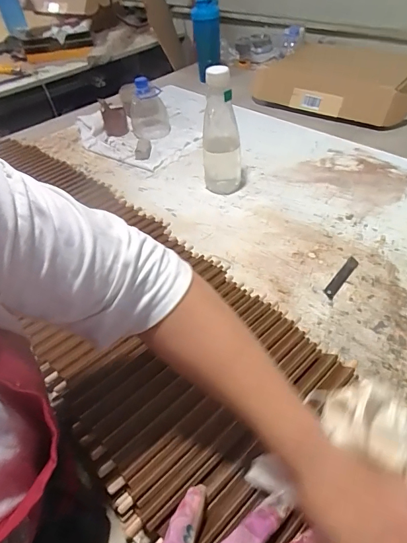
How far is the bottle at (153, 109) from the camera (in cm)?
96.3
